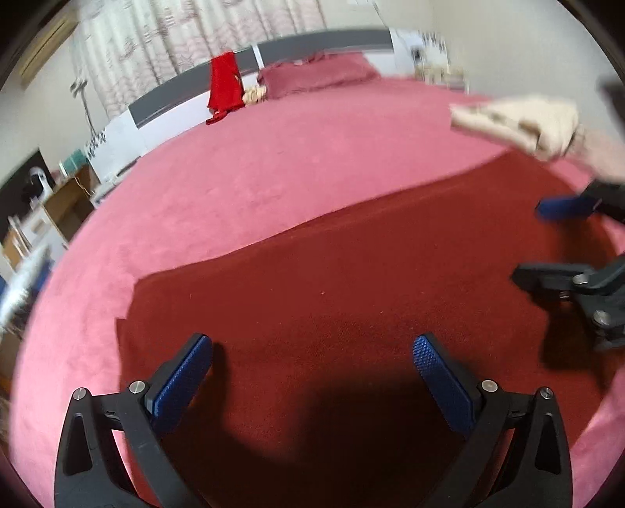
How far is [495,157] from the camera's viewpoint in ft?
0.556

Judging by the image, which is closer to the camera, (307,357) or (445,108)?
(307,357)

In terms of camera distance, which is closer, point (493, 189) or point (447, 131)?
point (493, 189)

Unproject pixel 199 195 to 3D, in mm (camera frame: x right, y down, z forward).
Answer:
(-133, -76, 248)

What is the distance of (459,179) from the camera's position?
156 millimetres

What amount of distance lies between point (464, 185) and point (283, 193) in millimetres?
149

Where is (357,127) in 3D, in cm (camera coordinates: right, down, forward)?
(6.0, -17.7, 27.8)

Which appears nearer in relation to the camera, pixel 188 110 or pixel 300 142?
pixel 300 142

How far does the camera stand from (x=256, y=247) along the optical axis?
15.3cm

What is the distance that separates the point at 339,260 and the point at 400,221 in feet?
0.154

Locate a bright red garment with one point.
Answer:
[224,86]

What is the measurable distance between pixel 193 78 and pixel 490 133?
1.622m

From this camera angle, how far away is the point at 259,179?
228mm

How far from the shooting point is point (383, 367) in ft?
0.292

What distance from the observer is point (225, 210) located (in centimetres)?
20.3

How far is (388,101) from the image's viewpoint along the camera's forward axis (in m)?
0.371

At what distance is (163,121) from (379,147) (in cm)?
163.7

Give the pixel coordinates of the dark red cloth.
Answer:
[352, 281]

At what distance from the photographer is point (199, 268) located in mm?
155
